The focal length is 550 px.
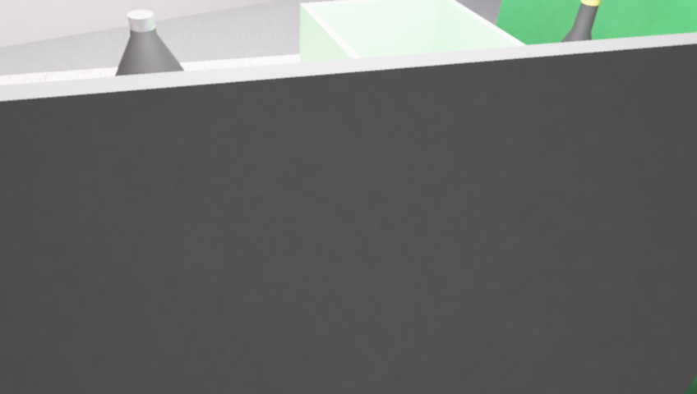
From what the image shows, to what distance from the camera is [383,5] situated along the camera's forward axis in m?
1.041

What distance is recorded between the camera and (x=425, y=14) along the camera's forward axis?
1087 mm

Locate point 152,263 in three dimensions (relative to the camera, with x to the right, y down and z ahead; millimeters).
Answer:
(-139, 47, 389)

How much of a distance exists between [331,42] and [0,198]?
635 mm

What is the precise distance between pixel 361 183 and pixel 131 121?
0.540 feet

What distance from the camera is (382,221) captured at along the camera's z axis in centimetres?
43.7

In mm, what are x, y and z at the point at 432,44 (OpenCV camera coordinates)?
(175, -317, 1136)

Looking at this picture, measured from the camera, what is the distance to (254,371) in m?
0.502

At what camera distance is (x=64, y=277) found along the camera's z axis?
0.373m

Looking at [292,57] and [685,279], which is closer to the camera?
[685,279]

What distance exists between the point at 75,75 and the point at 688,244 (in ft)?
3.876

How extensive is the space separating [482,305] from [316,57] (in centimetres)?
57.3

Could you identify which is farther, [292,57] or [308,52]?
[292,57]

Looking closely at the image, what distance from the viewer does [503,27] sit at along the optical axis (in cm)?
147.2

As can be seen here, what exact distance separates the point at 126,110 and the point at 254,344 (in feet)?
0.807

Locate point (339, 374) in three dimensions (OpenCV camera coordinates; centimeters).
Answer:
(-0.9, 17.9, 54.9)

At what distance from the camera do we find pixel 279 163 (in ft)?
1.222

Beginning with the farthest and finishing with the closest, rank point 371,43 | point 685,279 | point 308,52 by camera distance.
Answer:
point 371,43
point 308,52
point 685,279

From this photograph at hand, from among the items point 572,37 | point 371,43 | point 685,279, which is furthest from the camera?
point 371,43

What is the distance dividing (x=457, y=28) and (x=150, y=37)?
60.3 cm

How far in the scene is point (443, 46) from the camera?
3.622 ft

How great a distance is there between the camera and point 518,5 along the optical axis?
139.9 cm

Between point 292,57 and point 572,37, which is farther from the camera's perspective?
point 292,57
